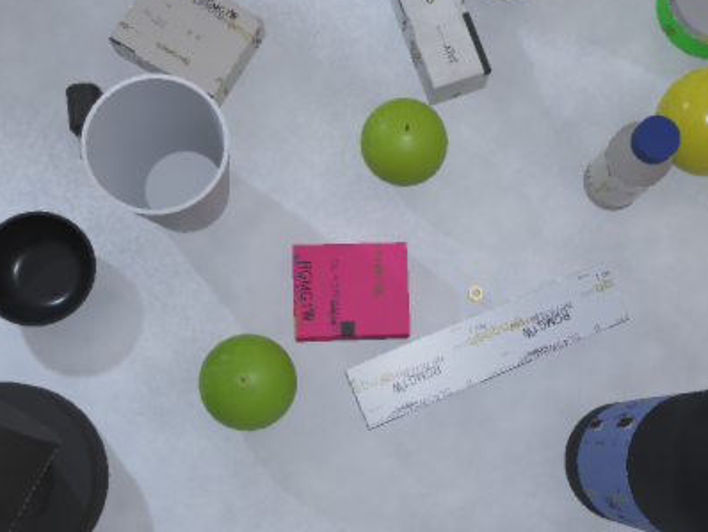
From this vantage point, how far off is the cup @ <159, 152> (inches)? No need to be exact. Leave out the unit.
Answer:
28
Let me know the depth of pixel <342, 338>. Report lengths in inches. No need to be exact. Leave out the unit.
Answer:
27
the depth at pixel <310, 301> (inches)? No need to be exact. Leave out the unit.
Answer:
26
